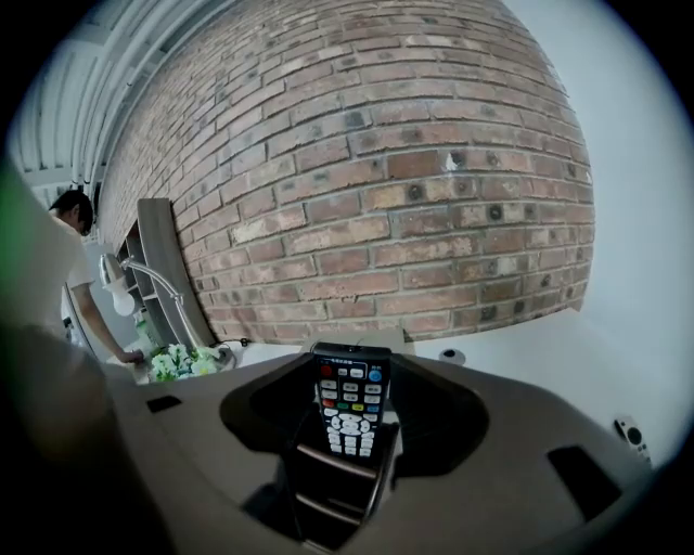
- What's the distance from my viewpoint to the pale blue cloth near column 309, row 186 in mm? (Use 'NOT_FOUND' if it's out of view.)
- NOT_FOUND
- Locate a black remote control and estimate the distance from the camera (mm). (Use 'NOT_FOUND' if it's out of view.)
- column 349, row 402, 96 mm
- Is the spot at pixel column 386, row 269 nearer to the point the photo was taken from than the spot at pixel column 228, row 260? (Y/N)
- Y.
